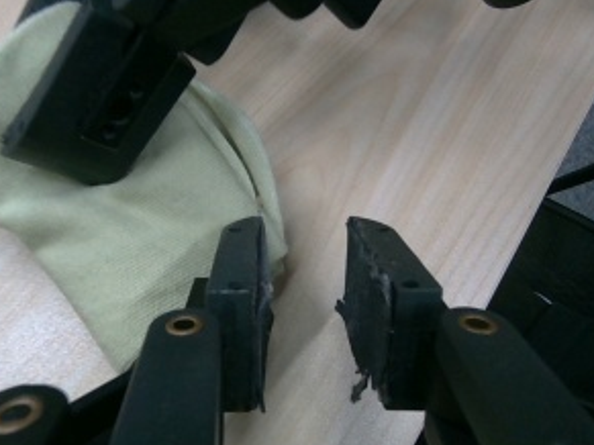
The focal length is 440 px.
Tell me which of pixel [64, 368] and pixel [429, 370] sits nearer to the lens.
Answer: pixel [429, 370]
How far is pixel [158, 172] from where the picture was taken? [inches] Leave out the unit.
Answer: 4.1
Work out how much farther pixel [452, 278] lies from the camera than pixel [427, 394] does. [inches] Leave out the unit.
Answer: 2.3
What distance separates pixel [343, 376] from the camera? [inches] Leave out the unit.
Answer: 4.6
Q: distance between pixel [158, 172] and pixel [429, 370]? [inches] Leave out the unit.
Answer: 2.9
Give me the depth of pixel [372, 194]. [inches] Leave out the unit.
Answer: 5.5
Calculate the distance from pixel [452, 278] to pixel [343, 376]. [inches] Leave out the unit.
Answer: 1.7
